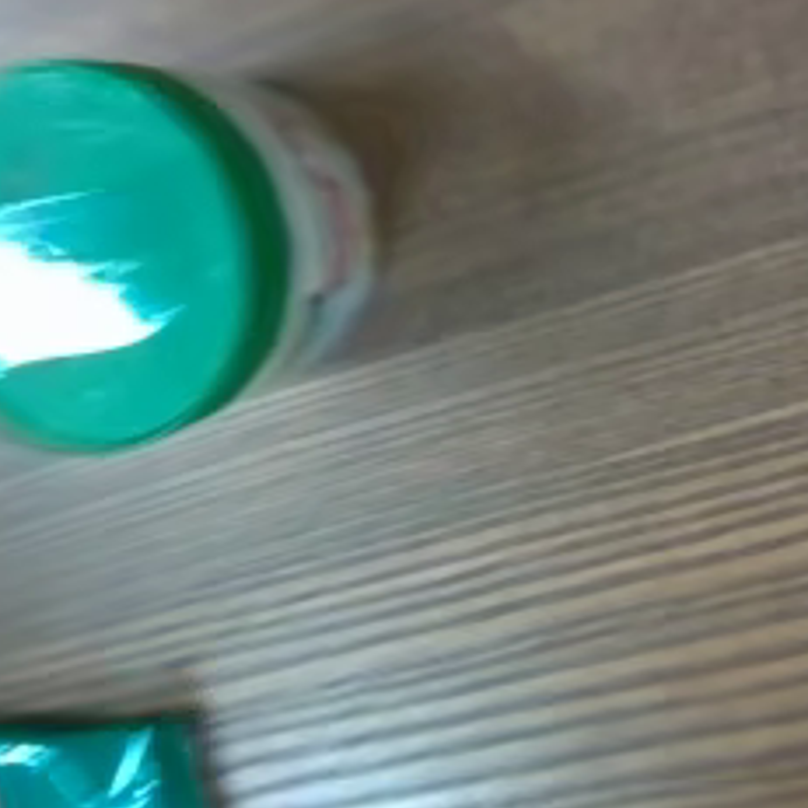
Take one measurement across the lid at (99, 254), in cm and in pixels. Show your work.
Physical size ≈ 6.4 cm
Edges: (99, 64), (99, 449)
Apparent size = 449 - 64 = 385 px
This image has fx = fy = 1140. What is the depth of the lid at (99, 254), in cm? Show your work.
Depth = focal length * physical size / apparent size = 1140 * 6.4 / 385 = 19.0 cm
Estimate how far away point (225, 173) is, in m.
0.184
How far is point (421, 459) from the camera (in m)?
0.277
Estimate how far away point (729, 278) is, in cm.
24.9
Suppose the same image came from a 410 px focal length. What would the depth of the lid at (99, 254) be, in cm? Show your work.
Depth = focal length * physical size / apparent size = 410 * 6.4 / 385 = 6.8 cm
